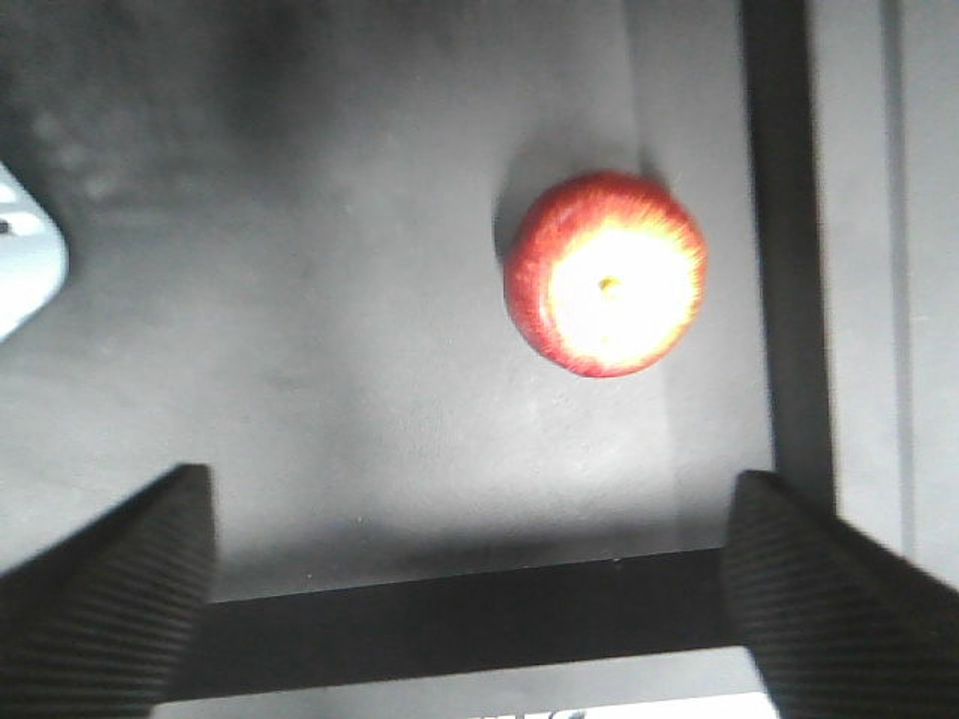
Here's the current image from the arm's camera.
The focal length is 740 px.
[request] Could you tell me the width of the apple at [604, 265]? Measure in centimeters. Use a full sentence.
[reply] The true width of the apple at [604, 265] is 7.0 cm.
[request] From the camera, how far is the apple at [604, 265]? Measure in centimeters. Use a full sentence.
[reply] The camera is separated from the apple at [604, 265] by 25.3 cm.
